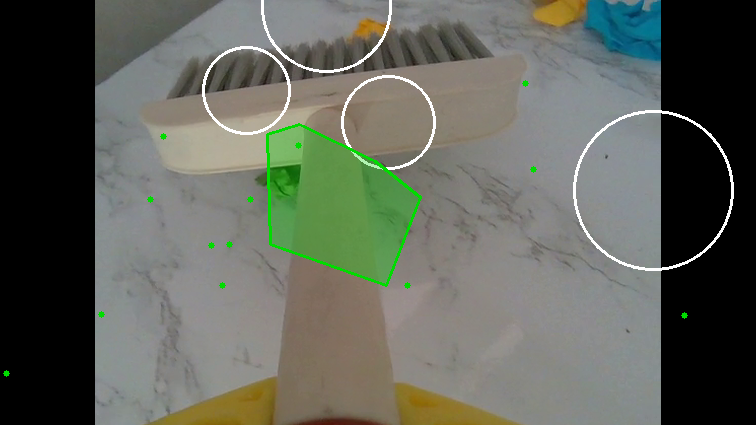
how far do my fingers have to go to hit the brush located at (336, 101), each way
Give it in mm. 1 millimetre left, 59 millimetres up, 88 millimetres forward.
